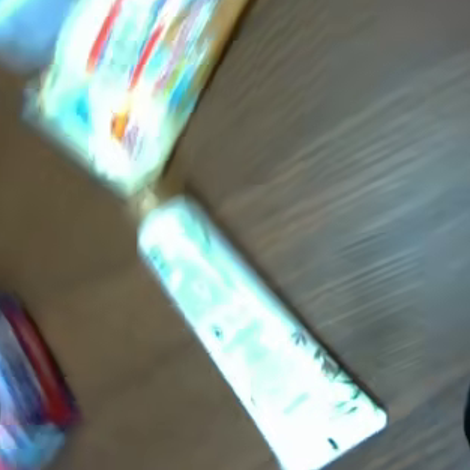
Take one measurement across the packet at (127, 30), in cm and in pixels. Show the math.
Actual size ≈ 11.5 cm
Opposite edges: (76, 3), (207, 73)
Apparent size = √((207 - 76)² + (73 - 3)²) = 149 px
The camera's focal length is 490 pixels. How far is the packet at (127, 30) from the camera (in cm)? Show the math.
Distance = focal length × actual size / apparent size = 490 × 11.5 / 149 = 37.8 cm
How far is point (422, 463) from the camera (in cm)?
28.5
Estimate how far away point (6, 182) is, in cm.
44.8
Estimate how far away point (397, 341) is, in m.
0.30
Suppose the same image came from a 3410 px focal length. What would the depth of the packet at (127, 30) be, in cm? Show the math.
Distance = focal length × actual size / apparent size = 3410 × 11.5 / 149 = 263.2 cm
